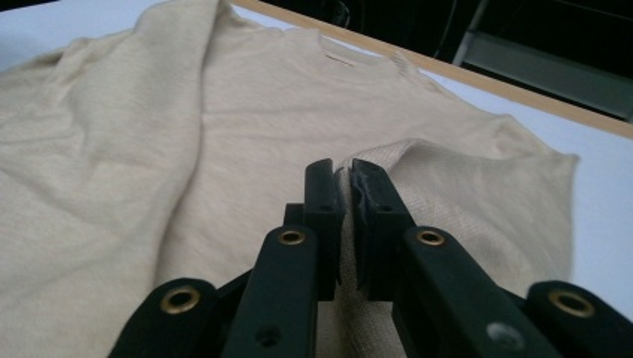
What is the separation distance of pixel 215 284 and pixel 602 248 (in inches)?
10.74

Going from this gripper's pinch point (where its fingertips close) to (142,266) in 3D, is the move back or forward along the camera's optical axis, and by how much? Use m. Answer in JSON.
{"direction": "forward", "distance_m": 0.068}

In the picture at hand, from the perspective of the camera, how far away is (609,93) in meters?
1.340

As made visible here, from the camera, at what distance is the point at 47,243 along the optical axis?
0.595 feet

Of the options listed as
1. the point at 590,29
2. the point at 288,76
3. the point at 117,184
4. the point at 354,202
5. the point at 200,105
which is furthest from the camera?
the point at 590,29

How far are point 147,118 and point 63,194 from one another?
0.079 metres

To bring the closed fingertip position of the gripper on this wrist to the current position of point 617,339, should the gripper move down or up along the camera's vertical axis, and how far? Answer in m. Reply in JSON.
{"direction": "down", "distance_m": 0.018}

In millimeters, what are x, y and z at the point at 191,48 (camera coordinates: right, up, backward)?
(-128, 135, -333)

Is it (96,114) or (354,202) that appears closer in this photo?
(354,202)

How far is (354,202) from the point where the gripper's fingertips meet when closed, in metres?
0.017

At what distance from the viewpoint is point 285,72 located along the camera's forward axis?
36.4 cm

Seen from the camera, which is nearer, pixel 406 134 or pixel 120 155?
pixel 120 155

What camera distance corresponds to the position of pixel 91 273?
0.174 meters

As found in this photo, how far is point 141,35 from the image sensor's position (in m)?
0.285

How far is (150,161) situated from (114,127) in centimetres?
3.7

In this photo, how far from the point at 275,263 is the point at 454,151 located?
9.87 inches

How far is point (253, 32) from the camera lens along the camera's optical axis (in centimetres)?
42.0

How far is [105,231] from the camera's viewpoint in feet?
0.622

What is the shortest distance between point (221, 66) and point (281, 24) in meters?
0.172

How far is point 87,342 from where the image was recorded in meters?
0.153

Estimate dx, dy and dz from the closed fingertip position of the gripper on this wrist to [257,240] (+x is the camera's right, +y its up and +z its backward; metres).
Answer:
(-0.046, -0.033, -0.092)

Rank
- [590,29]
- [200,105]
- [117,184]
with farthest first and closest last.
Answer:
[590,29]
[200,105]
[117,184]

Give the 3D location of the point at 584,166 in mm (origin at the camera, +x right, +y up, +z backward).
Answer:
(257, 12, -308)

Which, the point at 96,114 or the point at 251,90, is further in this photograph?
the point at 251,90

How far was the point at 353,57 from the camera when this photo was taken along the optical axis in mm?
405

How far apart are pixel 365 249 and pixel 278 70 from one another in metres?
0.321

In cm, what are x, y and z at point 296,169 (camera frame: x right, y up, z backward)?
(-1.5, 0.7, -25.4)
